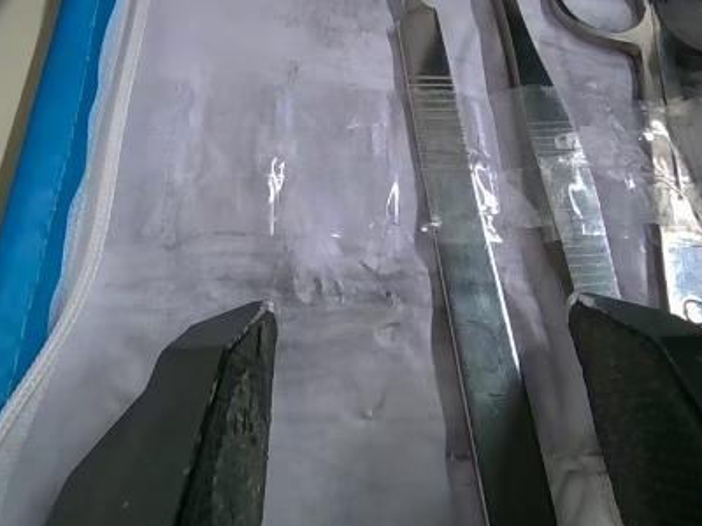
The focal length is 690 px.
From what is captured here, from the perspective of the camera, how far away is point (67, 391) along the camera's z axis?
0.318 feet

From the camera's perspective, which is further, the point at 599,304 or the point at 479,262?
the point at 479,262

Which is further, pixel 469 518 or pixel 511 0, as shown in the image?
pixel 511 0

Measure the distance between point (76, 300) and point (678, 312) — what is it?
0.093 meters

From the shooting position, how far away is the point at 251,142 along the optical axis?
0.406 feet

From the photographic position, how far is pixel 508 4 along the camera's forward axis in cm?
15.1

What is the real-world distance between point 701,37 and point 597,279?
0.080 m

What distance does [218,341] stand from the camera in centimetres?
7.8

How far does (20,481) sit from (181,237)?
0.139ft

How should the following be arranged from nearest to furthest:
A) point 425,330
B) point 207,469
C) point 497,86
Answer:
point 207,469 → point 425,330 → point 497,86

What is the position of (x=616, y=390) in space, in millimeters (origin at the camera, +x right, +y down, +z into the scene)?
(32, 15, 83)

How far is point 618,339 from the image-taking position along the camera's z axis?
83 millimetres

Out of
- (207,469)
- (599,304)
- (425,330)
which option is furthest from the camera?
(425,330)

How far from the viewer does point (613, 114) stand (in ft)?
0.447

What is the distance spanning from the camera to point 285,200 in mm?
118

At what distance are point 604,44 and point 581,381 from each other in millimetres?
86

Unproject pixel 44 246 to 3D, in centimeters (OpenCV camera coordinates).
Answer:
(-4.9, -0.3, 11.0)

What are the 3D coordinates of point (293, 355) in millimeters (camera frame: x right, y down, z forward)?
(-9, 14, 106)

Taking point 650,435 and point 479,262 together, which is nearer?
point 650,435

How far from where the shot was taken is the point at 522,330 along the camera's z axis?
0.341ft

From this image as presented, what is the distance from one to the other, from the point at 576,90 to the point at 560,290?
0.051 metres

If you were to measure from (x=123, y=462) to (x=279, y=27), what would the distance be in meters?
0.103

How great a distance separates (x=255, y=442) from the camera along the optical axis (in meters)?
0.079
